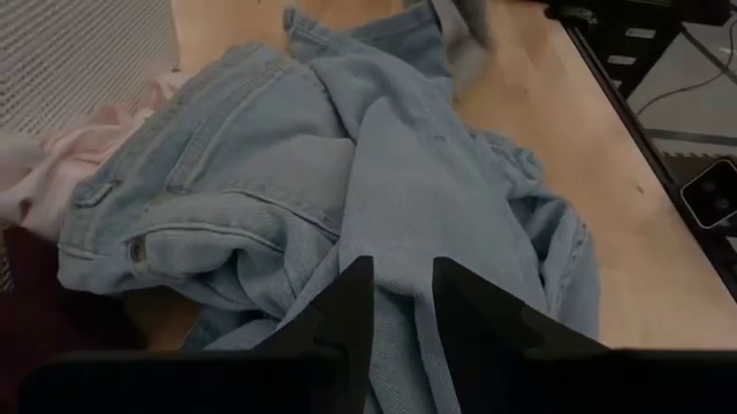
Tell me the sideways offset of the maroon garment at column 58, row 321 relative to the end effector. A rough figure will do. left by 0.16 metres
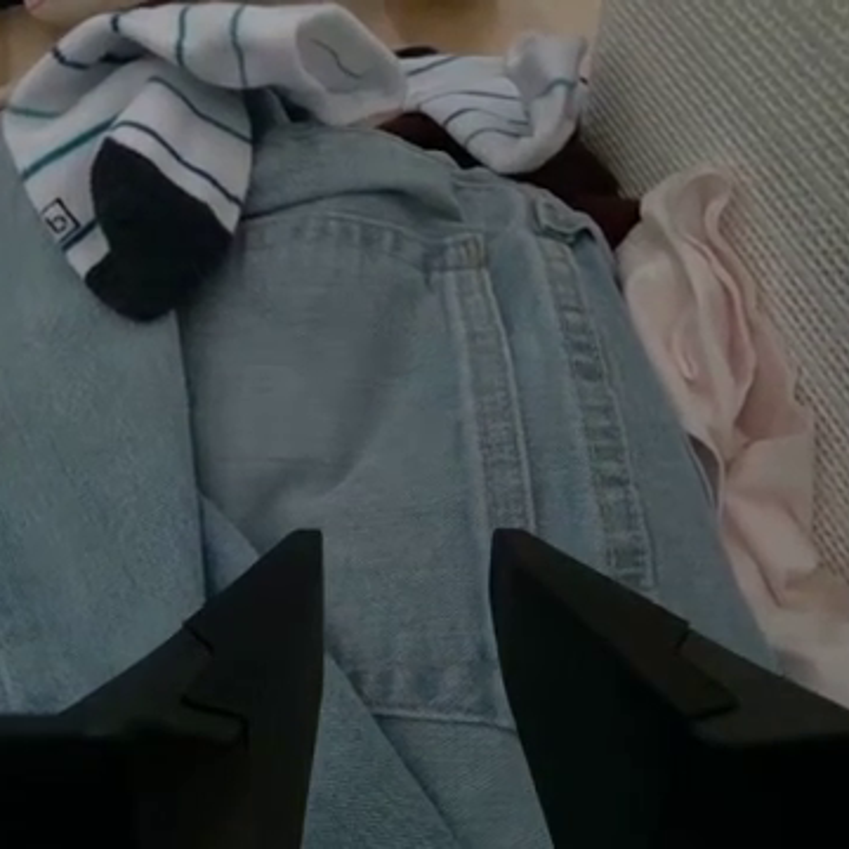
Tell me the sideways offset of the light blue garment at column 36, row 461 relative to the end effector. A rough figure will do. left by 0.09 metres
